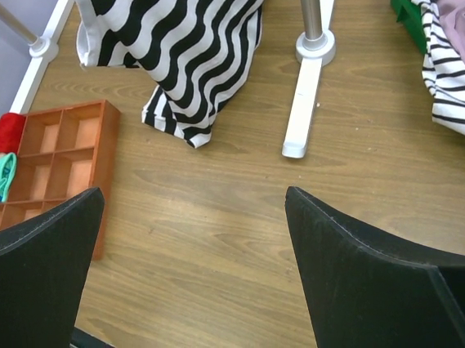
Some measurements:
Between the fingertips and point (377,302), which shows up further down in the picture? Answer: point (377,302)
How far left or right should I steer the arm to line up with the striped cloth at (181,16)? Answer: 1.9 cm to the left
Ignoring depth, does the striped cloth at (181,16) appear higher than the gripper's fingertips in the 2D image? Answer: yes
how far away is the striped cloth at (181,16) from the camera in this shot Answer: 35.1 cm
